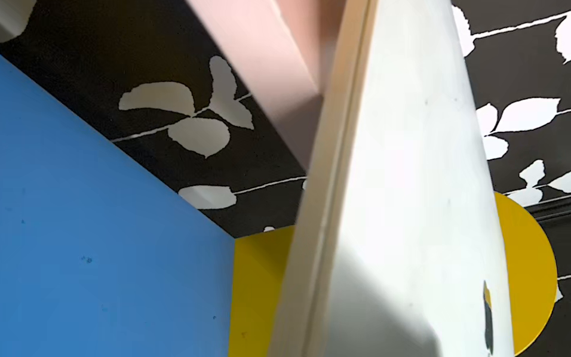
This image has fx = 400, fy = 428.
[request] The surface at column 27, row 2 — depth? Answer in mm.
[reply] 432mm, roughly.
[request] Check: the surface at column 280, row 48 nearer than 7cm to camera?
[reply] No
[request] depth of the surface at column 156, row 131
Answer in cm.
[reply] It's roughly 57.4cm from the lens.
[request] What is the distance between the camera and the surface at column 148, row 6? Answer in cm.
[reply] I'd estimate 42.7cm.
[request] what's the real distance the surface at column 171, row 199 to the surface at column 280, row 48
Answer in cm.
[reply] 41.3cm or so.
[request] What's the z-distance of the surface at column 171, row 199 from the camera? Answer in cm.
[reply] It's 48.0cm away.
